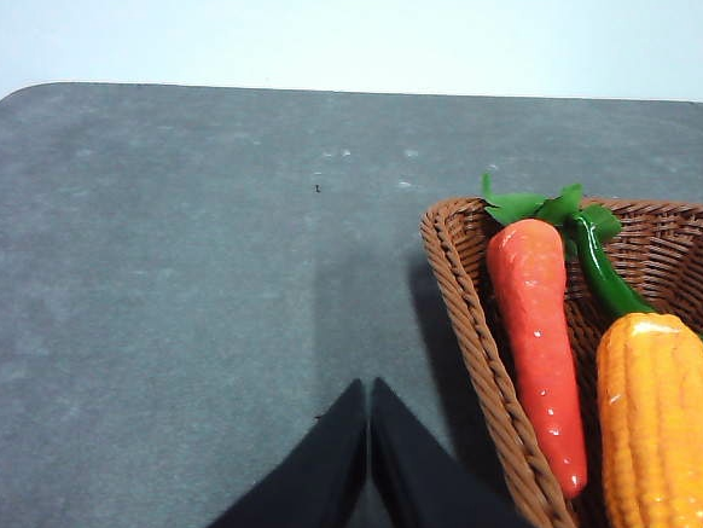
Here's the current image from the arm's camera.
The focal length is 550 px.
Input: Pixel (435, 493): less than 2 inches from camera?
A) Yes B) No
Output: B)
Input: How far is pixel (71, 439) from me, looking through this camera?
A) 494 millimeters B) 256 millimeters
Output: B)
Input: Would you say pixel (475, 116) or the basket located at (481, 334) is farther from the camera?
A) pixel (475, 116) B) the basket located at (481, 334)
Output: A)
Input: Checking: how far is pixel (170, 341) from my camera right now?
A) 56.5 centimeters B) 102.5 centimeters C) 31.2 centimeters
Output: C)
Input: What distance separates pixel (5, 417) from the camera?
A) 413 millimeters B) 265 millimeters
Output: B)
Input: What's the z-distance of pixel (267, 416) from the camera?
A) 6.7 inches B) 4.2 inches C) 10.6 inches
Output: C)
